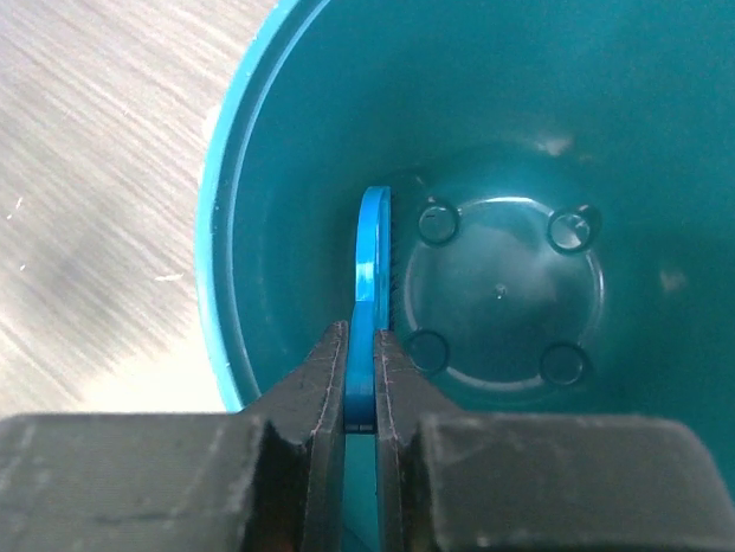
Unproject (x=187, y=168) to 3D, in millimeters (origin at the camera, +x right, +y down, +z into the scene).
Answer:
(-173, -103, 444)

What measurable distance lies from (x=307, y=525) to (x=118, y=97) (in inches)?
20.12

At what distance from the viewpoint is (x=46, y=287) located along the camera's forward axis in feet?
1.487

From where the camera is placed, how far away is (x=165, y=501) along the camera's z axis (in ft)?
0.100

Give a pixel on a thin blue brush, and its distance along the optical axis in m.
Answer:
(371,267), 0.139 m

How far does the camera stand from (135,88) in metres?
0.461

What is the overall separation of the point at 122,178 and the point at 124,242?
6.4 centimetres

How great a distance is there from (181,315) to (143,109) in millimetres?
209

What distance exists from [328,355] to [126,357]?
393 millimetres

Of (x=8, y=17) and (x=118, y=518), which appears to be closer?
(x=118, y=518)

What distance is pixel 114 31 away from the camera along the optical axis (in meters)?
0.471

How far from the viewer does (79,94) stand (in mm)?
470

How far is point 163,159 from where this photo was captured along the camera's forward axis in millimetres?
449

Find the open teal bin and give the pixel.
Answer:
(262, 231)

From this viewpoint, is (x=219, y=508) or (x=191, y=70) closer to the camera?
(x=219, y=508)

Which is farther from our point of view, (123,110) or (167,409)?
(123,110)

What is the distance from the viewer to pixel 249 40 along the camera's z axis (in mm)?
449

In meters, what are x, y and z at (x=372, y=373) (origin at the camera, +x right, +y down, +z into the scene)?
(0.001, 0.023, 0.111)

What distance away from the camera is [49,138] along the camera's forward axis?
0.470 metres
